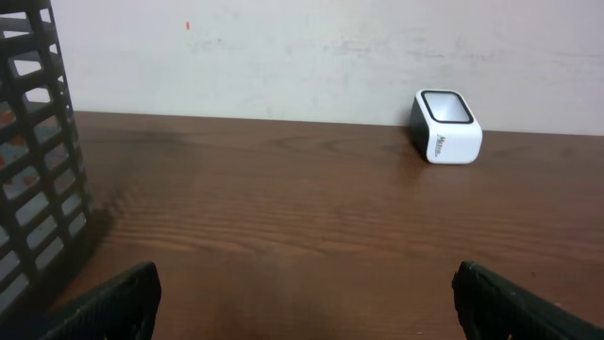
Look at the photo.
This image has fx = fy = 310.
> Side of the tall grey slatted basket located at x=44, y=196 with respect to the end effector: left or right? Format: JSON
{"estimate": "left"}
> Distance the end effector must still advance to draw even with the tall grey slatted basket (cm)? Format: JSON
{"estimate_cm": 14.8}
